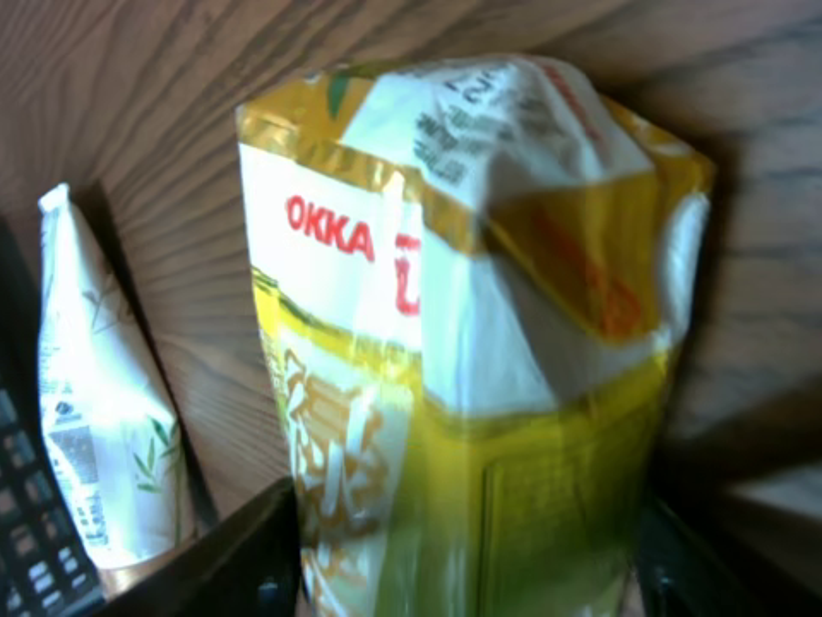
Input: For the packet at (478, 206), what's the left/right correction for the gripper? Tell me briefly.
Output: 0.1 centimetres right or so.
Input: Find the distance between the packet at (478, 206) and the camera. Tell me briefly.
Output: Maybe 5.4 centimetres.
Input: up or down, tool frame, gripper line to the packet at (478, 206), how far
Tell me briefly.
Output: Go 5.7 centimetres up.
